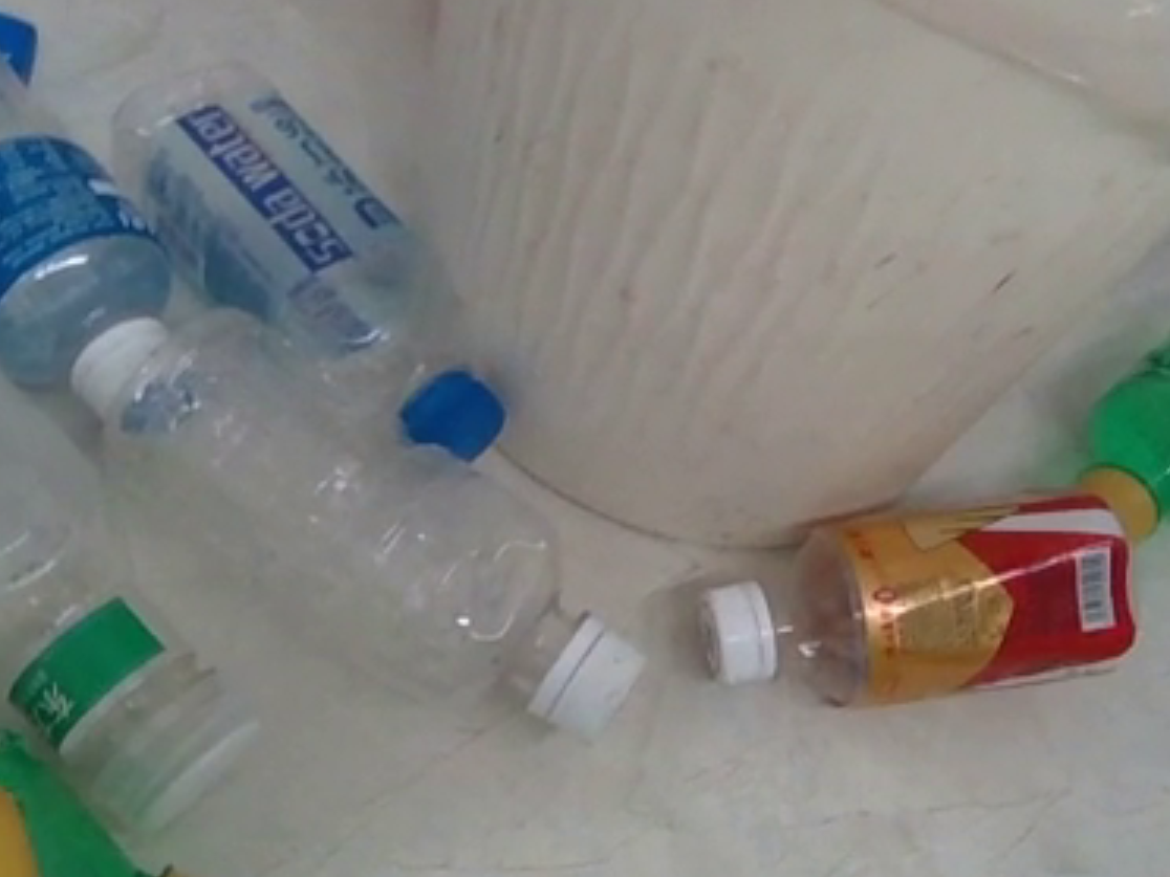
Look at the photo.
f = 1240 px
Imagine someone sliding the red-and-gold labelled bottle over to the green label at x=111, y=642. Right or left, in the image?
A: right
B: left
B
Suppose the fingers open to 2.3 cm. Is the red-and-gold labelled bottle narrow enough to slip between them?
A: No
B: Yes
A
